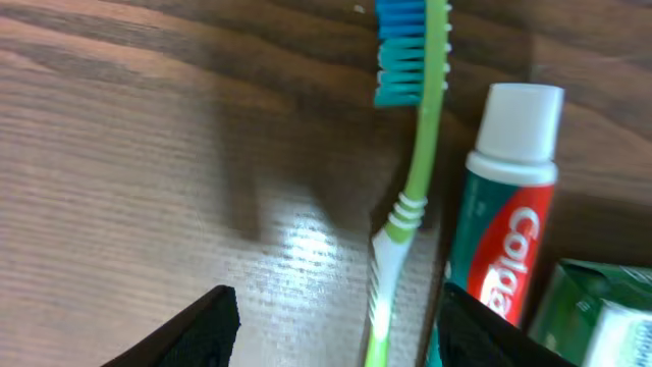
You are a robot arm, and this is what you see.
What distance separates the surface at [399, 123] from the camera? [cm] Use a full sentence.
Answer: In this image, the depth of the surface at [399, 123] is roughly 10.0 centimeters.
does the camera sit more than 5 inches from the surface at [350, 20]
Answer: nope
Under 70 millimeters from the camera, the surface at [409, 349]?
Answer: nope
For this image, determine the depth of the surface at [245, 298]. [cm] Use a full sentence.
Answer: Seen from the camera, the surface at [245, 298] lies at a depth of 12.3 centimeters.
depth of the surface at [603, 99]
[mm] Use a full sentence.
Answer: From the lens, the surface at [603, 99] is about 95 millimeters away.
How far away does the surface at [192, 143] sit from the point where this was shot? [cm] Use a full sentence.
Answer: The distance between the lens and the surface at [192, 143] is 10.5 centimeters.
